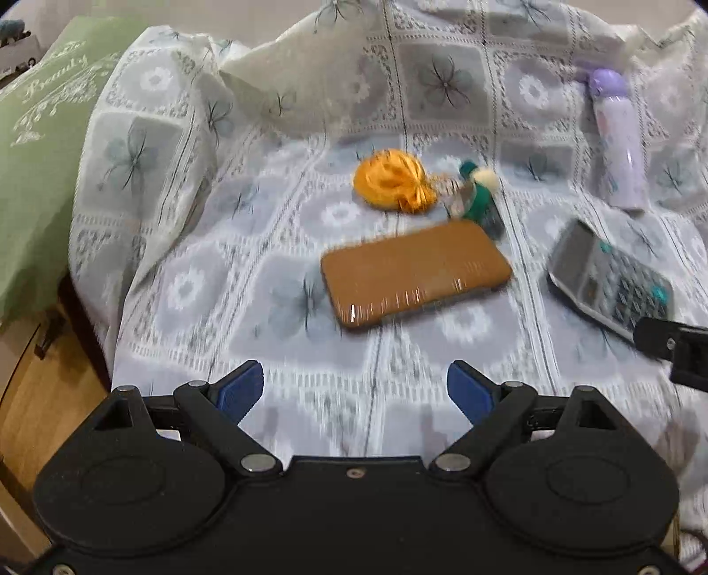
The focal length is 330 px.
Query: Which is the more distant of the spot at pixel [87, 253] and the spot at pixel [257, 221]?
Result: The spot at pixel [257, 221], by depth.
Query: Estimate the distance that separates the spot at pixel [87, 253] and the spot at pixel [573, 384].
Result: It comes to 407 millimetres.
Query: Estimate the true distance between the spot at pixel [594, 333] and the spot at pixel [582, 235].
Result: It's about 112 millimetres.
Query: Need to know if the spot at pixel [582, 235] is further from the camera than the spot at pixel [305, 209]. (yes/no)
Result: no
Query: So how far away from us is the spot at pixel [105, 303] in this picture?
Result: Maybe 249 millimetres.
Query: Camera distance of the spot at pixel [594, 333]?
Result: Around 215 millimetres.
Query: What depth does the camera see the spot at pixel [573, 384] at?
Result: Close to 186 millimetres.
